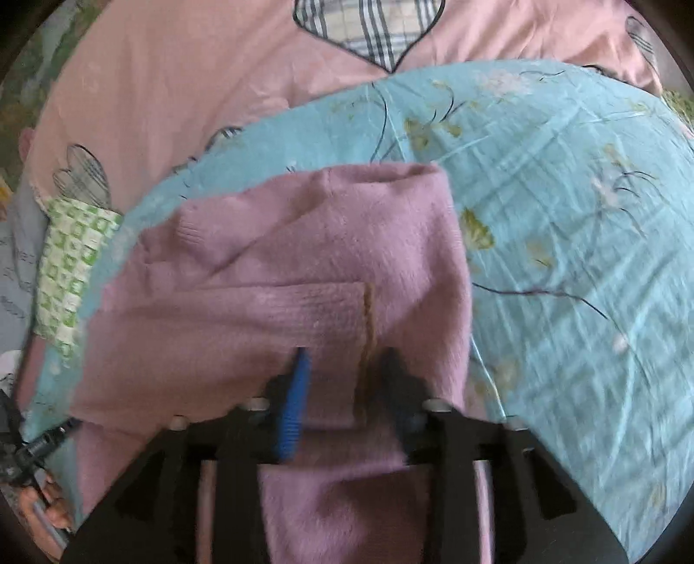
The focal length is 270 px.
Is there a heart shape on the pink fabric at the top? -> Yes, there is.
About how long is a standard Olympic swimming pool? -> 50 metres
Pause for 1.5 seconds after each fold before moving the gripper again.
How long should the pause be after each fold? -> The pause should be 1.5 seconds.
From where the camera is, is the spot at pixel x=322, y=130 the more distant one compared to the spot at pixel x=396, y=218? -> Yes
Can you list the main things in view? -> Mauve folded garment, teal floral bedding, pink fabric with checked hearts, green-and-white checked fabric, black gripper, part of a hand
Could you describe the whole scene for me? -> A mauve knit garment lies partly folded on teal bedding with a floral and branch pattern. Behind it is pink fabric decorated with checked hearts, and a green-and-white checked piece sits at the left. Black gripper fingers reach in from the bottom, and part of a hand shows at the lower left.
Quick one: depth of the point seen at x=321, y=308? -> Roughly 13.5 cm
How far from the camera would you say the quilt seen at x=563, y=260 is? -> Roughly 11.5 cm
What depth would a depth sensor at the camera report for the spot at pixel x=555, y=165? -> Roughly 13.2 cm
